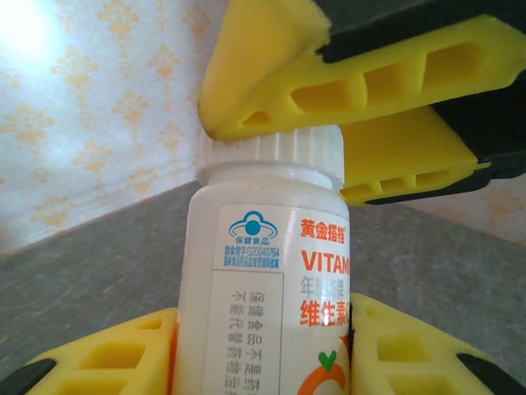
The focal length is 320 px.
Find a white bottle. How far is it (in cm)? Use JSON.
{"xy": [264, 320], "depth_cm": 6.3}
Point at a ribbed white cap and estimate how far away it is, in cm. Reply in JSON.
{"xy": [315, 147], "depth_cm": 7.5}
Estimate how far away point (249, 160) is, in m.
0.07
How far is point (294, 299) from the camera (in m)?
0.06
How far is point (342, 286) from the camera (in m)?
0.07
